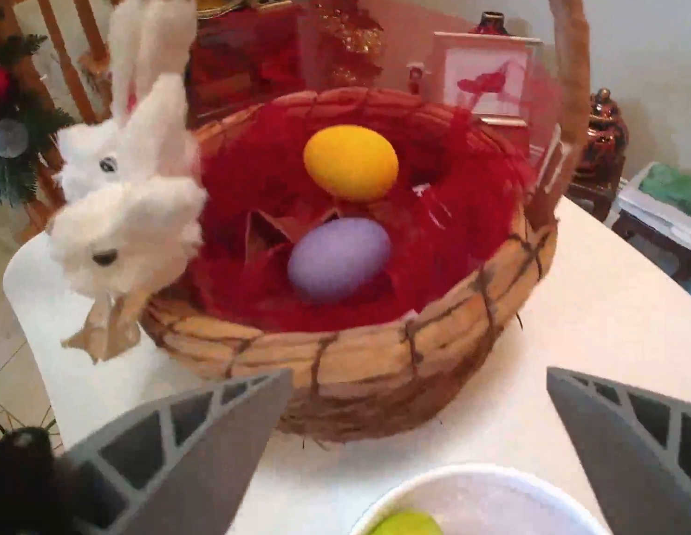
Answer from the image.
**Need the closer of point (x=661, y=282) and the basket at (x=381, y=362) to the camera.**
It looks like the basket at (x=381, y=362) is nearer.

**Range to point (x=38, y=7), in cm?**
It's 107 cm away.

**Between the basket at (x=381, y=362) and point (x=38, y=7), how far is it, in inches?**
They're about 55 in apart.

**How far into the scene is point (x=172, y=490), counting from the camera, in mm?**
79 mm from the camera.

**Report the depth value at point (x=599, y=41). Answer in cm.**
Depth: 118 cm.

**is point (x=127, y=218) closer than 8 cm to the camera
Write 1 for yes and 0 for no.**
0

